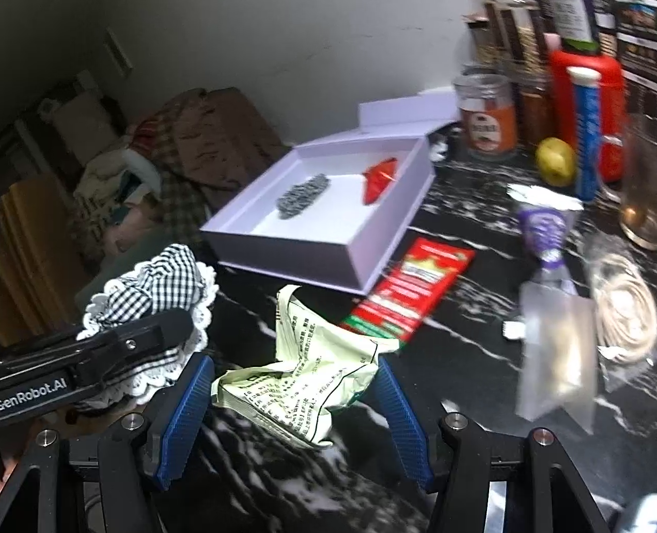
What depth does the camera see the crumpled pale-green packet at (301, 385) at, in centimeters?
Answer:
11.6
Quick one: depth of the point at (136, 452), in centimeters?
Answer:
5.6
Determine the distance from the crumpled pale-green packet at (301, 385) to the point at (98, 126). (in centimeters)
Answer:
326.8
